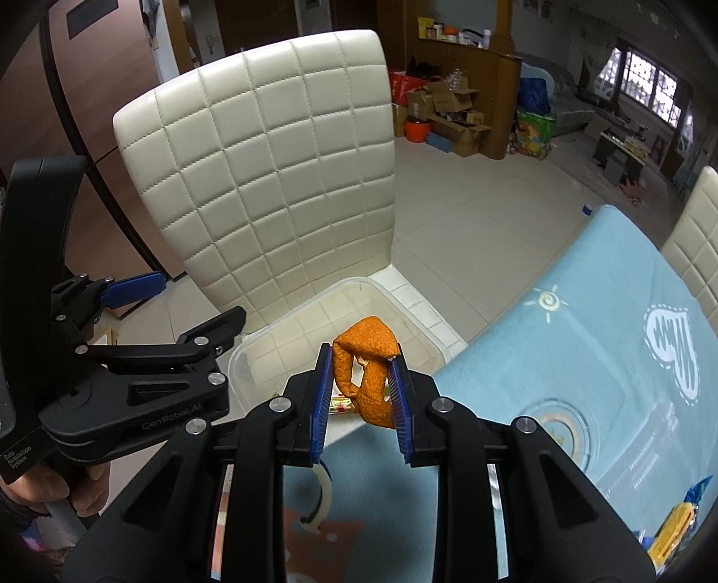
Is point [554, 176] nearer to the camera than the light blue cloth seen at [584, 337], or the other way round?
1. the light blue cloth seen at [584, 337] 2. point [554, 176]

1.

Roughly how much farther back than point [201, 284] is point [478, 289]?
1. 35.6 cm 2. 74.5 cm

2.

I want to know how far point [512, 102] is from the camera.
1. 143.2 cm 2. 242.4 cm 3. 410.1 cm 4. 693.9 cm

1.

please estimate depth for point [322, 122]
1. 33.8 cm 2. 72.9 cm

1.

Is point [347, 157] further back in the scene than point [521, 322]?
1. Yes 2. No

1.

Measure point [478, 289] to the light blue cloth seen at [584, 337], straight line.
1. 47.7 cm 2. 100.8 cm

2.

